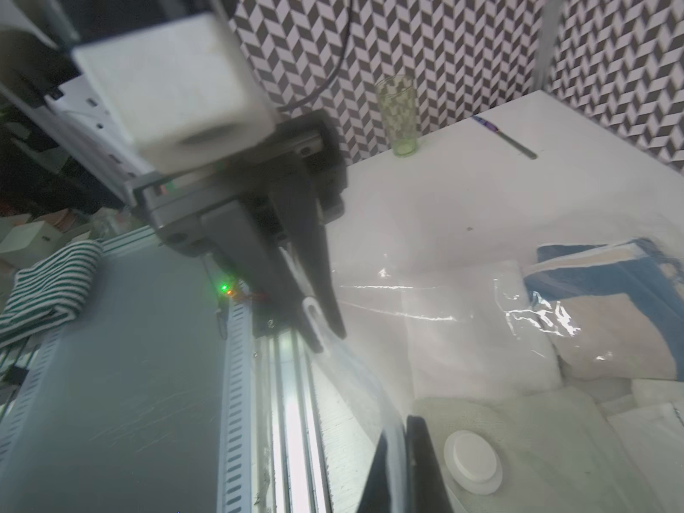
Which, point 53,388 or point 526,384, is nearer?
point 526,384

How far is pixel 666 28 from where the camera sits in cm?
40.2

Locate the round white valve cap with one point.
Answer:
[474,462]

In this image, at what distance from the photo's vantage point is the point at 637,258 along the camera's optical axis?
13.28 inches

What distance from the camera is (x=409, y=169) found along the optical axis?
628 mm

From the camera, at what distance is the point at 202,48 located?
6.6 cm

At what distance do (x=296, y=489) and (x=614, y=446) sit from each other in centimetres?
34.3

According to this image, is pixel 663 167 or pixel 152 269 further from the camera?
pixel 152 269

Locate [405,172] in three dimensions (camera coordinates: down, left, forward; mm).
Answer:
(-172, -144, 624)

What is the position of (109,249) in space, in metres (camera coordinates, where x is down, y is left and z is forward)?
(-0.016, 0.537, 0.743)

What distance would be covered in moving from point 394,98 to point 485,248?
337 mm

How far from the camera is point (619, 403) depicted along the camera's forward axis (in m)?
0.273

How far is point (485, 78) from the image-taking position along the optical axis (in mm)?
664

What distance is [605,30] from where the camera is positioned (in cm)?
49.4

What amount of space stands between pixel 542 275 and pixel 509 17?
1.880 feet

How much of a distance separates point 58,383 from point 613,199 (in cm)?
98.4

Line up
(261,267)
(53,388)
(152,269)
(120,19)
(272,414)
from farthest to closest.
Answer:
(152,269)
(53,388)
(272,414)
(261,267)
(120,19)

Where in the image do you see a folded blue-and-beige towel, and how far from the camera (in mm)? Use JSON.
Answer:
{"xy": [622, 320], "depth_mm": 298}

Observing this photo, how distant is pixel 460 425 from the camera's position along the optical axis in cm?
30.5
